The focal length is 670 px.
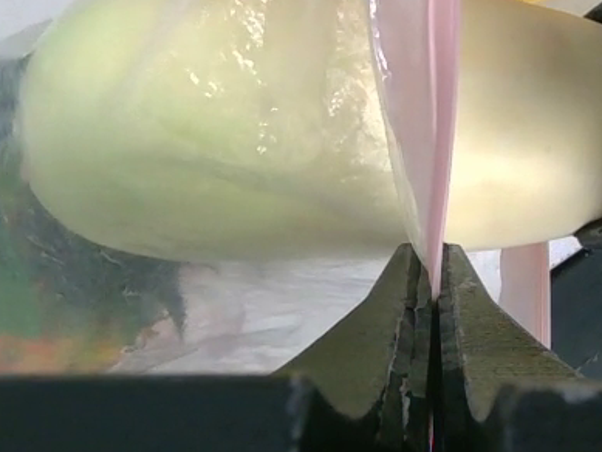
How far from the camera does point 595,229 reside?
0.16 meters

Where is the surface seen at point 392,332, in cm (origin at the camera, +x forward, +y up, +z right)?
(9.3, -1.5, 1.3)

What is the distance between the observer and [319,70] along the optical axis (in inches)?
5.32

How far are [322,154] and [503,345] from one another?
0.208 ft

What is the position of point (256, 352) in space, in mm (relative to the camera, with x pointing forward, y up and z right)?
(390, -69, -23)

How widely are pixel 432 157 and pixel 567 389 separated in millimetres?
99

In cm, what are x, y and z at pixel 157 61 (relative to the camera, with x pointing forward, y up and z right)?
(14.0, 3.3, -2.8)

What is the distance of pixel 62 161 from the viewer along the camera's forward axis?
0.499 feet

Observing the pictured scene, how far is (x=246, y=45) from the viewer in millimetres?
138

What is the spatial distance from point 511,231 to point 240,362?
264mm

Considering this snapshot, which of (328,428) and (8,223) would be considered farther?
(8,223)

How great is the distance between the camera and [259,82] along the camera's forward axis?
0.14 m

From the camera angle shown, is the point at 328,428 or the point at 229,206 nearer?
the point at 328,428

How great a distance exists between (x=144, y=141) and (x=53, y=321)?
0.25 meters

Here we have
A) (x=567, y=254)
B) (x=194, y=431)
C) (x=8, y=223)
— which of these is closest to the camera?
(x=194, y=431)

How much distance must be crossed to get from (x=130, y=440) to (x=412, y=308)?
0.238ft

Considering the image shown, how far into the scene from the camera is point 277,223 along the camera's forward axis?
5.87 inches

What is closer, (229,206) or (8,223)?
(229,206)

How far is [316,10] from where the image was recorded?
0.447 ft

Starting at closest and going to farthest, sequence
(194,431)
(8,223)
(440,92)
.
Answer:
(194,431) → (440,92) → (8,223)

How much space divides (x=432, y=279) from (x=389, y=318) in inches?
0.86

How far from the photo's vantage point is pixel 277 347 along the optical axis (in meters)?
0.39

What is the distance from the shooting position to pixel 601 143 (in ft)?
0.46
